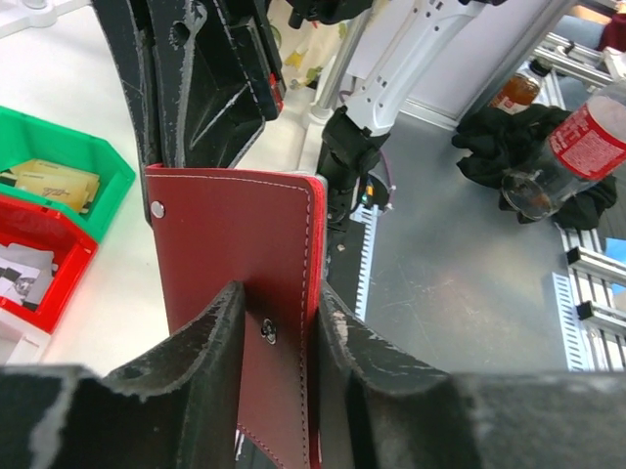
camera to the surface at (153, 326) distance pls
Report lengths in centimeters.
It's roughly 49.9 cm from the lens.
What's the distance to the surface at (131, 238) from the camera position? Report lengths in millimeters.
About 548 mm from the camera.
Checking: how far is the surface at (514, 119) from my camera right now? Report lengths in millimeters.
Somewhere near 862 mm.
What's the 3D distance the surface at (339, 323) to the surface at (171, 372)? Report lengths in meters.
approx 0.044 m
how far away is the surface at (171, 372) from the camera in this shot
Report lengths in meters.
Around 0.071 m.
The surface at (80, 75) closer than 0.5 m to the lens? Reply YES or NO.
NO
